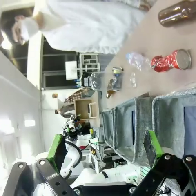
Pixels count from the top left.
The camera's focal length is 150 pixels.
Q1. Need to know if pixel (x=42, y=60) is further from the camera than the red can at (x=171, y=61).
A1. yes

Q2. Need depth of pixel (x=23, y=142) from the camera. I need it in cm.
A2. 342 cm

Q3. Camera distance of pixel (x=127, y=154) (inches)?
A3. 22 in

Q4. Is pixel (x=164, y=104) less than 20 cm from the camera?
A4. no

